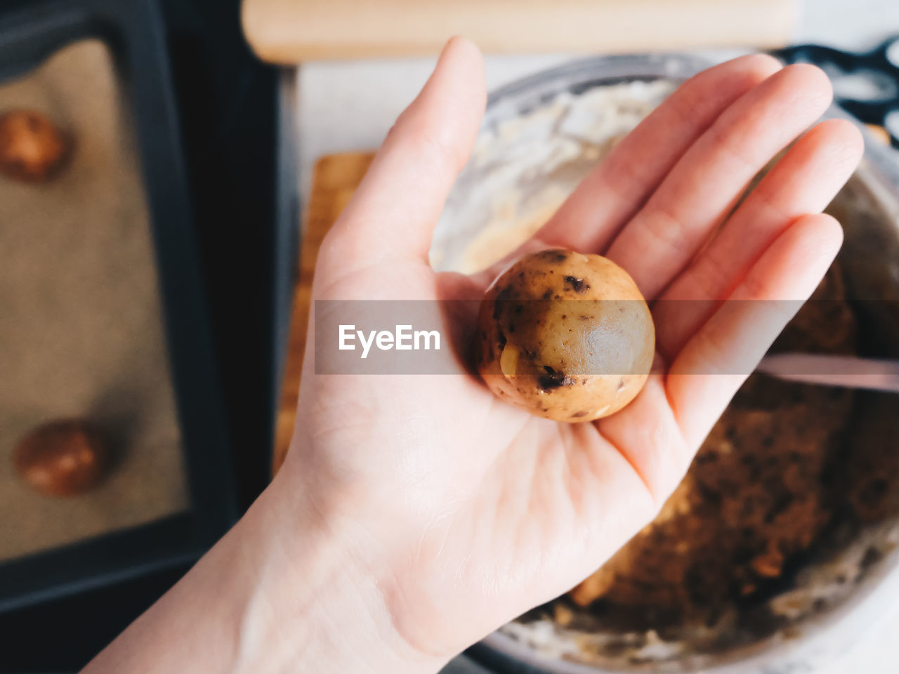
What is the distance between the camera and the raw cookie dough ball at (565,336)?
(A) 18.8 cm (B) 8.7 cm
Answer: A
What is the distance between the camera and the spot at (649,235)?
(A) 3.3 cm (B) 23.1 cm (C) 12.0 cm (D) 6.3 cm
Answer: B
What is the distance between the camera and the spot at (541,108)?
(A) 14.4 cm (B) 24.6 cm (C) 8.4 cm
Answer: B
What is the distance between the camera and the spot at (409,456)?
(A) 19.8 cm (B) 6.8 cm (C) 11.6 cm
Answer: A
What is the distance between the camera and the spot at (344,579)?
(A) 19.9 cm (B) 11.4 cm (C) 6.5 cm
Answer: A
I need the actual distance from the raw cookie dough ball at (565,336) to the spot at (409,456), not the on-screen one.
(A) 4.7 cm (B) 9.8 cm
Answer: A
